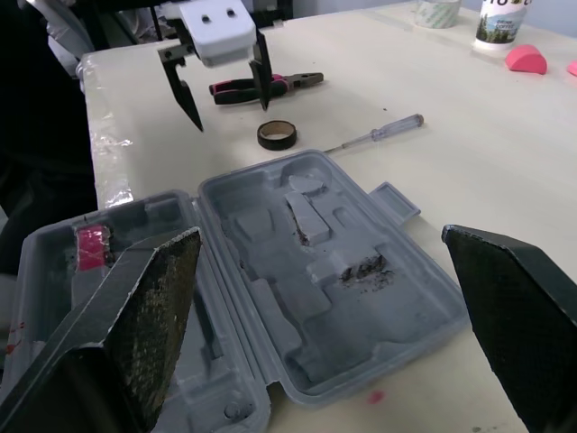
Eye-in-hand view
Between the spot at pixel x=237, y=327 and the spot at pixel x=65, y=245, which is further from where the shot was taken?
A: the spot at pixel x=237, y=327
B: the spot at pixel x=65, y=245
B

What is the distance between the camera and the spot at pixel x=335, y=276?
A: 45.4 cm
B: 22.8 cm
B

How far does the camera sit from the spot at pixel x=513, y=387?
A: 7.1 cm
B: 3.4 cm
A

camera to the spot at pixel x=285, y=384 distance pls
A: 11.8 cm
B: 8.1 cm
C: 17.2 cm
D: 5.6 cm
C

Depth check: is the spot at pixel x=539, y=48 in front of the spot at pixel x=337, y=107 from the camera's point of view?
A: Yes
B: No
B

